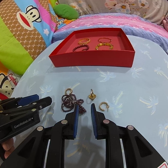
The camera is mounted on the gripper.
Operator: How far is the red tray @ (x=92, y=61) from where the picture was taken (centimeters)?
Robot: 20.4cm
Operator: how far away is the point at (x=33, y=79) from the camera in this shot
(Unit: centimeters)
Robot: 25.7cm
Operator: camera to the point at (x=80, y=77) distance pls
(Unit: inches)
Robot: 8.0in
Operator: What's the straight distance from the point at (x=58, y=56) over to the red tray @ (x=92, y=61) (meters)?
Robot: 0.097m
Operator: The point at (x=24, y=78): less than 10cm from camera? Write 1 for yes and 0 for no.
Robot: 0
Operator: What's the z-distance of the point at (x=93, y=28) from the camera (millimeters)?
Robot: 321mm
